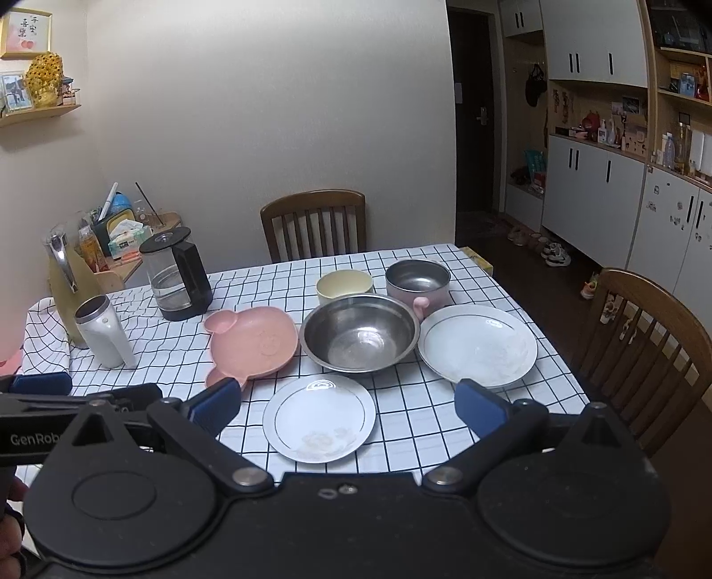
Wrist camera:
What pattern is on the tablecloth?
It has a grid of thin dark lines on a white background.
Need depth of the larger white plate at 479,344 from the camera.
0.525 m.
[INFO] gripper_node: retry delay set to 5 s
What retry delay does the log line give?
5 s
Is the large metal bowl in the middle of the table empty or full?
The large metal bowl is empty.
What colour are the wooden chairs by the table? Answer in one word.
Brown
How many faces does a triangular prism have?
A triangular prism has five faces.
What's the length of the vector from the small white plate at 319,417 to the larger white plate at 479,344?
0.287 m.
